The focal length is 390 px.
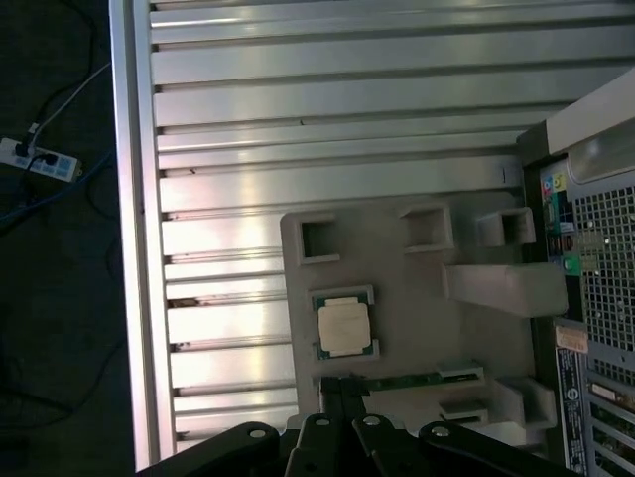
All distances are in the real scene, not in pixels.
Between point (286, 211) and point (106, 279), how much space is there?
0.982m

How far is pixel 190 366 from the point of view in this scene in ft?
1.152

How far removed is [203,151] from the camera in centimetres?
36.0

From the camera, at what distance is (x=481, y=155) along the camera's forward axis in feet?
1.198

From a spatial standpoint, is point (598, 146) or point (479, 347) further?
point (479, 347)

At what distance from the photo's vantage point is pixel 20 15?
116.4 cm

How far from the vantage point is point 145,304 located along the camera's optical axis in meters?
0.354

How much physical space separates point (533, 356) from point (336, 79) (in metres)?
0.311

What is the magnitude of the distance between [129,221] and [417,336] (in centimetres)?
27.8

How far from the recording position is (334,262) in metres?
0.351

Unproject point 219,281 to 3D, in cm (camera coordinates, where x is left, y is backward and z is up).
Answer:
(8.7, -35.5, -3.4)

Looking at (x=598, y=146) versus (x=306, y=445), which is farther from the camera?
(x=598, y=146)

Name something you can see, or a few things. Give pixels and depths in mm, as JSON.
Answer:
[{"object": "power strip", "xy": [25, 162], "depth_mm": 1115}, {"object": "long green memory stick", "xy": [417, 380], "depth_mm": 341}, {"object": "cpu", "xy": [344, 326], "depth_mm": 335}]

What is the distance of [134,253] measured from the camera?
35.1 centimetres

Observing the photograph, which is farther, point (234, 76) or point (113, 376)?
point (113, 376)

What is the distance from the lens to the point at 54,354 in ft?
3.710

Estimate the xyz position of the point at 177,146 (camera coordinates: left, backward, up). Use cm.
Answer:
(12.7, -35.9, 9.0)

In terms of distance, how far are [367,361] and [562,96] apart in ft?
1.007
